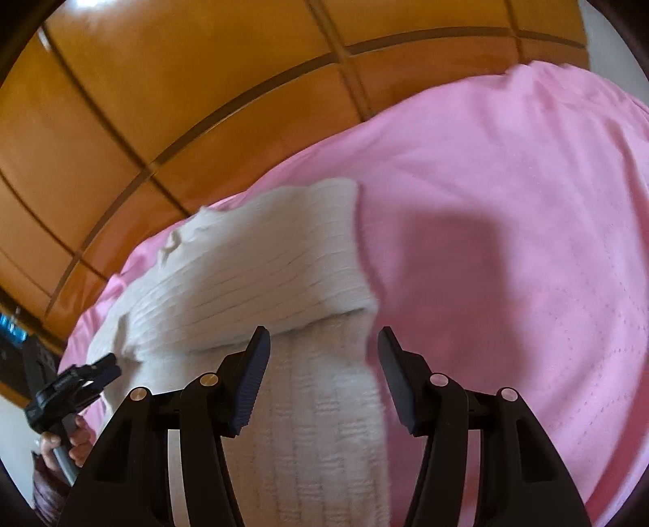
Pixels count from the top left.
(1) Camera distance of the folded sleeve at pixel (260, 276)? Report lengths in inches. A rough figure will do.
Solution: 9
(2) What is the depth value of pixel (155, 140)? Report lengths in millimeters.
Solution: 321
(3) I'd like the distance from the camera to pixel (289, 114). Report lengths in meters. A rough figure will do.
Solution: 0.35
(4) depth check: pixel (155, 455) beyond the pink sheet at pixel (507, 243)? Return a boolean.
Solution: false
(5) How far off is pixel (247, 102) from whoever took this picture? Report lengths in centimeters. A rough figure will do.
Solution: 32
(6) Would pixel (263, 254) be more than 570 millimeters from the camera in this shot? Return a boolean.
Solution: false
